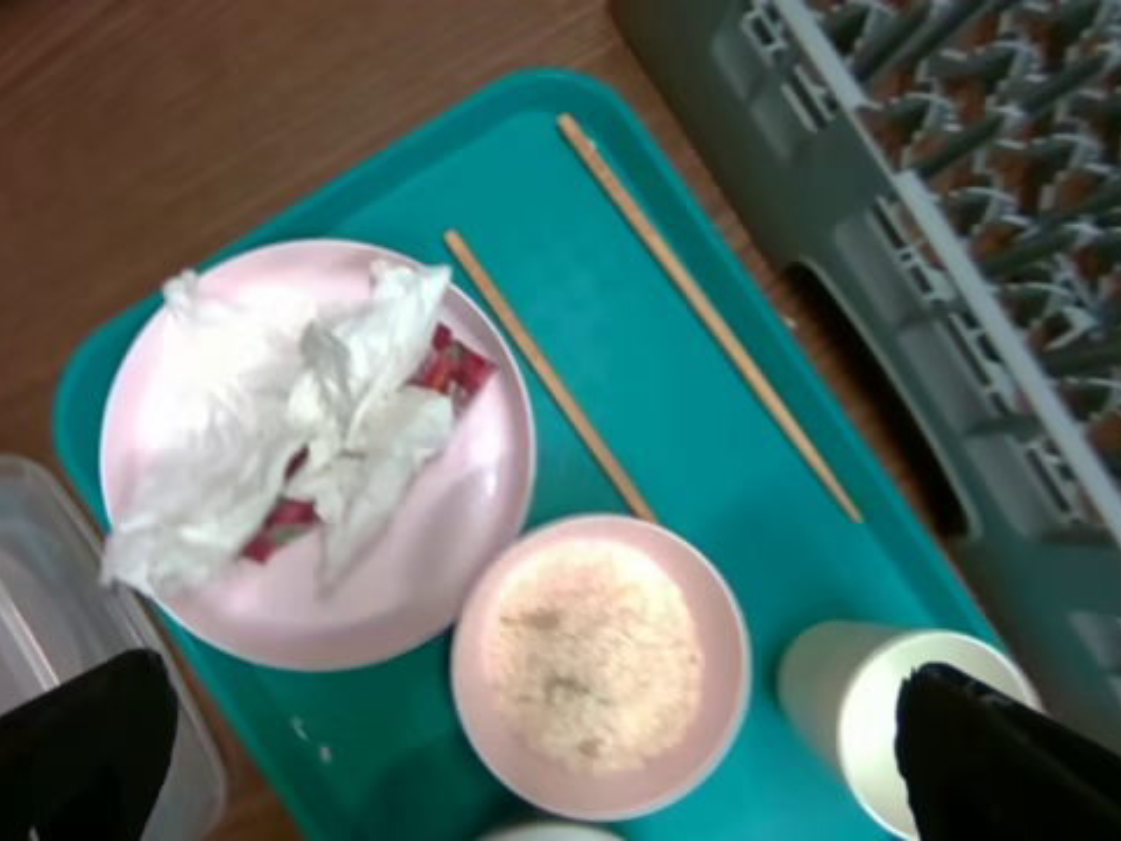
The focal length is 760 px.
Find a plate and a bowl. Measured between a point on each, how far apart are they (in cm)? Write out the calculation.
Plate: at (260, 610), depth ~ 33.7 cm
Bowl: at (613, 795), depth ~ 31.6 cm
Gap across the image ~ 17.1 cm
Depth gap = 33.7 - 31.6 = 2.1 cm
Distance = sqrt(gap across the image**2 + depth gap**2) = sqrt(17.1**2 + 2.1**2) = 17.2 cm
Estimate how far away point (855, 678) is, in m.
0.28
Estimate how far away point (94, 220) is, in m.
0.36
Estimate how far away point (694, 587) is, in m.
0.32
